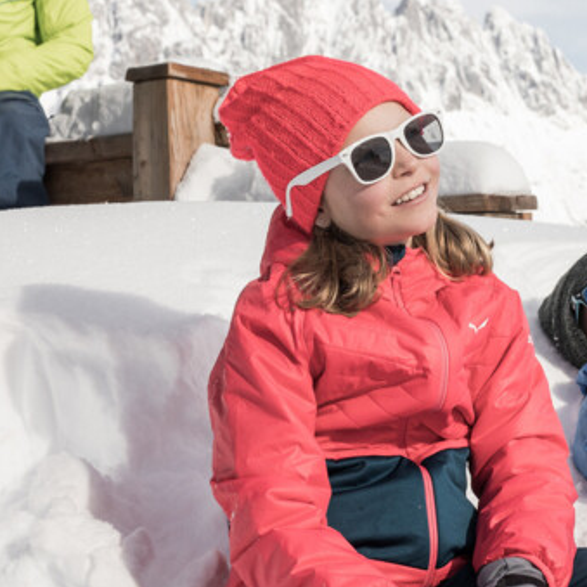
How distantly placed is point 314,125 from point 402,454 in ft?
2.04

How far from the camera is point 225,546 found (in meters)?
2.02

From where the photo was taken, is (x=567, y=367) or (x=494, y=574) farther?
(x=567, y=367)

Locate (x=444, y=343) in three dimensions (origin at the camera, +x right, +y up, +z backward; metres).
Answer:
(0.27, -0.09, -1.77)

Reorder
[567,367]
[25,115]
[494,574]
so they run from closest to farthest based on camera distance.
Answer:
[494,574]
[567,367]
[25,115]

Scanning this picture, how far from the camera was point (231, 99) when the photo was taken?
1.97 meters

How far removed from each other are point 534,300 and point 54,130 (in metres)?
3.08

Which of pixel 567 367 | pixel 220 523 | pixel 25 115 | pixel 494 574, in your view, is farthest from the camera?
pixel 25 115

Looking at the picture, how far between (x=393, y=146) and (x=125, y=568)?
0.93m

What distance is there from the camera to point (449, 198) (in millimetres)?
4435

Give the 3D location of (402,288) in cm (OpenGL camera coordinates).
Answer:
(20, 1, -185)

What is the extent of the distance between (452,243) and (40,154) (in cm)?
248

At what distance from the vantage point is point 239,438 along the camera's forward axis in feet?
5.50

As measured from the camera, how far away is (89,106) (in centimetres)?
493

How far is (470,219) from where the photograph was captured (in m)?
3.48

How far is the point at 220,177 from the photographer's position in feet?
14.6

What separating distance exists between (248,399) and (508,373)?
50cm

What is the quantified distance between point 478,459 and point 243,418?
46 centimetres

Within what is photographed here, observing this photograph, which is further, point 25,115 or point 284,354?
point 25,115

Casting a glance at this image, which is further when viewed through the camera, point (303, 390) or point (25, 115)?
point (25, 115)

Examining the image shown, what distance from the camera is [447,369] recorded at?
1.76m

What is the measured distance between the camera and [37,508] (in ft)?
6.41

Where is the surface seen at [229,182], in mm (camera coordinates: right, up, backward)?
(-290, 502, -4454)
